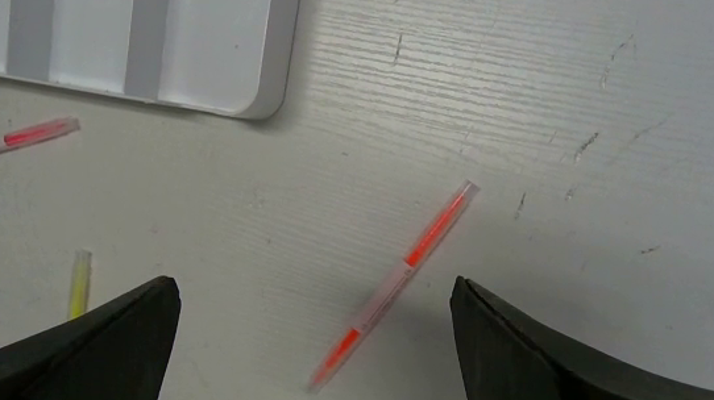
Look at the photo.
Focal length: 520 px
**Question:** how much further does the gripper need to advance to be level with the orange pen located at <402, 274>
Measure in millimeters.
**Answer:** About 81mm.

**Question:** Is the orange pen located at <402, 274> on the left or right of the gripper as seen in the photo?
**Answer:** Right.

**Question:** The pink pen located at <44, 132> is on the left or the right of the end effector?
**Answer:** Left.

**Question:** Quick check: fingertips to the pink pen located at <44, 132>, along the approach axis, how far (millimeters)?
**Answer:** About 181mm.

